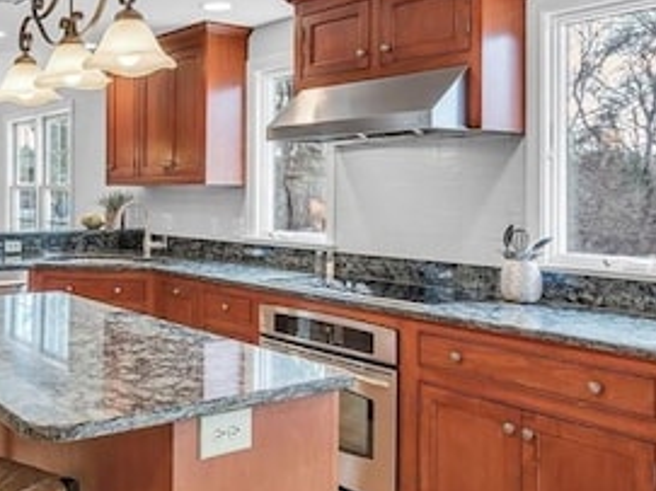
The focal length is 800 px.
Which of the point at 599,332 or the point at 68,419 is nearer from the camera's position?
the point at 68,419

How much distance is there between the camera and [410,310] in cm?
309

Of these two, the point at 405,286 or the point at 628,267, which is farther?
the point at 405,286

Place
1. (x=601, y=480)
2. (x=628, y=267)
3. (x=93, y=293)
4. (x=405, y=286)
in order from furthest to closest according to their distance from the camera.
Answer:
(x=93, y=293), (x=405, y=286), (x=628, y=267), (x=601, y=480)

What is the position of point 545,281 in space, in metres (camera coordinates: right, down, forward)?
(0.80, 0.13, 3.35)

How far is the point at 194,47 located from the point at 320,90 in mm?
1247

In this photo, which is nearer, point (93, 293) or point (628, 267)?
point (628, 267)

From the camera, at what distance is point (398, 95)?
10.9 ft

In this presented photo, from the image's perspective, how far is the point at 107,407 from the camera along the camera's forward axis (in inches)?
61.3

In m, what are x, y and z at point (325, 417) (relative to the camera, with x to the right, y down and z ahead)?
(-0.02, 0.40, 1.98)

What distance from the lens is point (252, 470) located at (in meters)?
1.81

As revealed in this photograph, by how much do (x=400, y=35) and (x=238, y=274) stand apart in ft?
4.82

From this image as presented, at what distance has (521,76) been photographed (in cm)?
338

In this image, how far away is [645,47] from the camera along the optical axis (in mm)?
3168

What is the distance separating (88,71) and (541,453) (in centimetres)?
185

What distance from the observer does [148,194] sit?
17.9 ft

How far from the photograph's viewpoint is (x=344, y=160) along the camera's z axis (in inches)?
161

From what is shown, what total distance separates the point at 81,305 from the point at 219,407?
1306 mm

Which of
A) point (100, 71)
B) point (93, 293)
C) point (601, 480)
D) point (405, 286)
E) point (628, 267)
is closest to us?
point (100, 71)

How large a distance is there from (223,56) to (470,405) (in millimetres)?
2553

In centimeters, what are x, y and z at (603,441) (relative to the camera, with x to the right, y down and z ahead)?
(77, 56, 263)

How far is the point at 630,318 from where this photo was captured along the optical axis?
9.91ft

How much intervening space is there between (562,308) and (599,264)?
21cm
